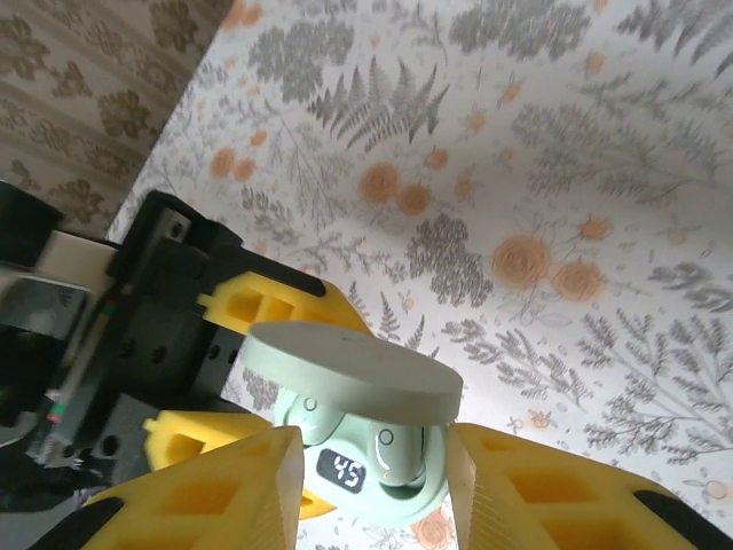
Let me know the depth of the surface at (652, 18). [cm] Return JSON.
=> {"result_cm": 32.5}
Depth to the surface at (239, 119), please. [cm] Return JSON.
=> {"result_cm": 52.2}
Please verify whether the lens is less than 9 centimeters from the surface at (81, 432). Return JSON.
=> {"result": false}
From this vantage point, how far off is the surface at (462, 444) (cm)? Return JSON.
=> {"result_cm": 8.0}
